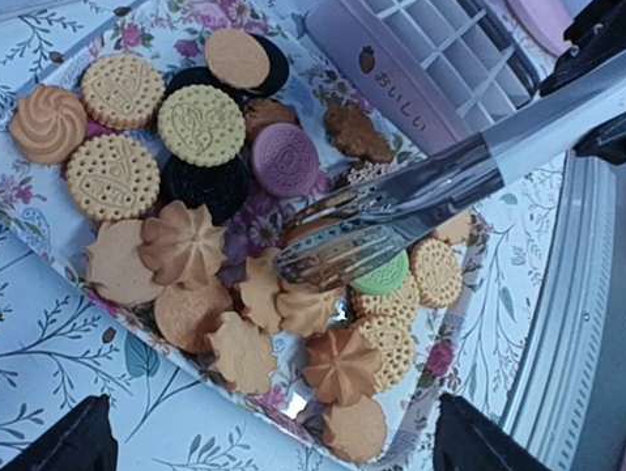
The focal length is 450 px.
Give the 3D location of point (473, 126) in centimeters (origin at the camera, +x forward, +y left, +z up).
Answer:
(31.0, -12.0, 7.9)

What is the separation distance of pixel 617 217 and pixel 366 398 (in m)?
0.503

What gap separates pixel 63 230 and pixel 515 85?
37.6cm

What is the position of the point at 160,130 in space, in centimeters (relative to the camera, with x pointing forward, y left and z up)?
(21.2, 7.7, 5.3)

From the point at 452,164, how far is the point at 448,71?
0.169 meters

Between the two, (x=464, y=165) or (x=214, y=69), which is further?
(x=214, y=69)

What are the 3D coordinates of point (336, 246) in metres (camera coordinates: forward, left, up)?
(0.200, -0.011, -0.005)

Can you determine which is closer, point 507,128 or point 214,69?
point 507,128

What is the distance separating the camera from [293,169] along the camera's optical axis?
0.256 metres

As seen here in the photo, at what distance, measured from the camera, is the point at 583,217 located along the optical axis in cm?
46.7

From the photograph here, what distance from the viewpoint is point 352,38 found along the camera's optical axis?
296mm

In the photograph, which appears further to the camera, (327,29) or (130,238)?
(327,29)

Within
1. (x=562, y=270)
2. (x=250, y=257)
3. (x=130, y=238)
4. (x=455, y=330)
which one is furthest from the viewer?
(x=562, y=270)

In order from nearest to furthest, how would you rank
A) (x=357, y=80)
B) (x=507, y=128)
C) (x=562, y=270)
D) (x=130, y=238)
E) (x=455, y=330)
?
(x=507, y=128) → (x=130, y=238) → (x=455, y=330) → (x=357, y=80) → (x=562, y=270)

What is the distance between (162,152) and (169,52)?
70 millimetres

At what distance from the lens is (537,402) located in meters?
0.341

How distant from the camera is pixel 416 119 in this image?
0.305 metres

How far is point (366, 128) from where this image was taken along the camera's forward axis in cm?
29.9

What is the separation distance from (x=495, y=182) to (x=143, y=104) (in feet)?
0.588

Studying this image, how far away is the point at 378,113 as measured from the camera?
30.5cm

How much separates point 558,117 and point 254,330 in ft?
0.559

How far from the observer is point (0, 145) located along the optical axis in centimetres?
17.8

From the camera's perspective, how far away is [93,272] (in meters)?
0.180
